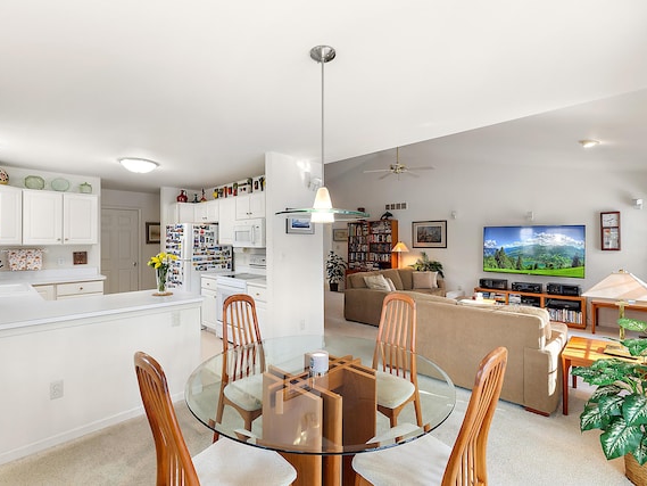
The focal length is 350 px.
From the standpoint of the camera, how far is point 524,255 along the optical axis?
20.8ft

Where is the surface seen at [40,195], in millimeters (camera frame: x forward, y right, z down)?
(4514, -3703, -623)

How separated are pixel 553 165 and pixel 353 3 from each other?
19.1 feet

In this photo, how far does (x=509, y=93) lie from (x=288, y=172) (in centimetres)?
241

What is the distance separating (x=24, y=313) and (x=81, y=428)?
2.91ft

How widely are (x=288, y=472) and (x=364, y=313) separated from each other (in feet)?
14.6

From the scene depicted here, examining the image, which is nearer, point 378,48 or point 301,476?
point 301,476

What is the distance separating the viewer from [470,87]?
2311 mm

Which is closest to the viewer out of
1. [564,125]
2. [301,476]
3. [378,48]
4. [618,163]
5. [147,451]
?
[301,476]

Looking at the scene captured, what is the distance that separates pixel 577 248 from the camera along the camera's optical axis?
5.84 m

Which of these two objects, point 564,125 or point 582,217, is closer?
point 564,125

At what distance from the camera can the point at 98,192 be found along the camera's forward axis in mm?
5182

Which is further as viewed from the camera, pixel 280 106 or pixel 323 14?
pixel 280 106

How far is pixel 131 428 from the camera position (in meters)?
2.50

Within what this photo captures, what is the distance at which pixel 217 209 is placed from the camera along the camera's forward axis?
214 inches

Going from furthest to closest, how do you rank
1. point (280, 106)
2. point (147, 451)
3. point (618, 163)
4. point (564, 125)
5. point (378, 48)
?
point (618, 163) → point (564, 125) → point (280, 106) → point (147, 451) → point (378, 48)

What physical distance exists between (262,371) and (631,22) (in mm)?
2579

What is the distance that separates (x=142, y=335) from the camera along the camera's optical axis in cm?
276

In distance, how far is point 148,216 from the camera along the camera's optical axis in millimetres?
6802

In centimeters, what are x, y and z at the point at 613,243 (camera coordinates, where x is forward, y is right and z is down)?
(553, 455, 0)

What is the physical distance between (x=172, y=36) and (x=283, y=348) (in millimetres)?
2050

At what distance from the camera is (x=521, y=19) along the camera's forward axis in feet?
5.26

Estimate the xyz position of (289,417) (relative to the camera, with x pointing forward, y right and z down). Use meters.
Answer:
(1.47, -0.15, 0.73)
